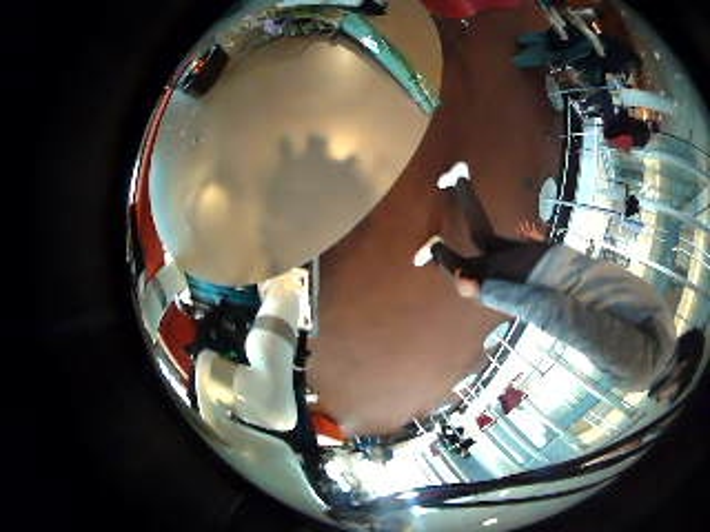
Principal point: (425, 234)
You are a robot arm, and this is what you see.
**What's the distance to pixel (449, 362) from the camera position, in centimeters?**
204.4

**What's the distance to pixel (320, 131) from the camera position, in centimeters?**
22.1

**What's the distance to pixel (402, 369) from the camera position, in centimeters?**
163.3

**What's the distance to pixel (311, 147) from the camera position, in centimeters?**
22.2

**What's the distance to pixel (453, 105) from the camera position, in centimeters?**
107.1

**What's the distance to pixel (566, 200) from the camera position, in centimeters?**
202.3

